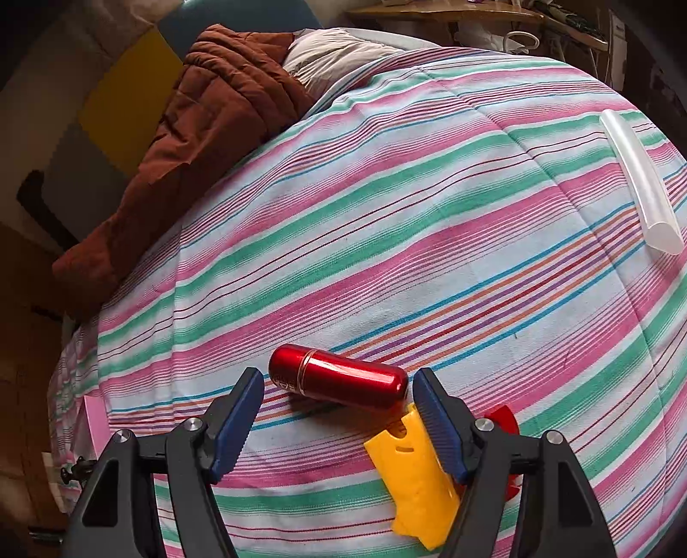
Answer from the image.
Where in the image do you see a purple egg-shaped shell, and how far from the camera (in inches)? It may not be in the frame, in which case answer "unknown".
unknown
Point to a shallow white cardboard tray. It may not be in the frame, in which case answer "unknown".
unknown
Give a pixel on a red metal capsule, and its distance along the optical axis in inches. It may not be in the frame, in which case answer "unknown".
(338, 382), 4.6 inches
how far away is the spot at (540, 251) from the camera in this shot
Tell me briefly.
4.7 inches from the camera.
What is the direct line distance between the spot at (180, 201) and the spot at (258, 296)? Tell me briefly.
roughly 7.0 inches
